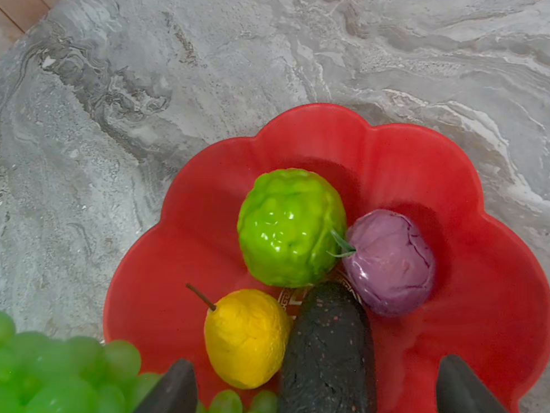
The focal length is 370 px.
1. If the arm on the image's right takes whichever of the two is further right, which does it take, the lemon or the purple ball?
the purple ball
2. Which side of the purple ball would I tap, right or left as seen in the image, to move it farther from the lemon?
left
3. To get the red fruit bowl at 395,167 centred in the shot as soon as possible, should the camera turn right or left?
right
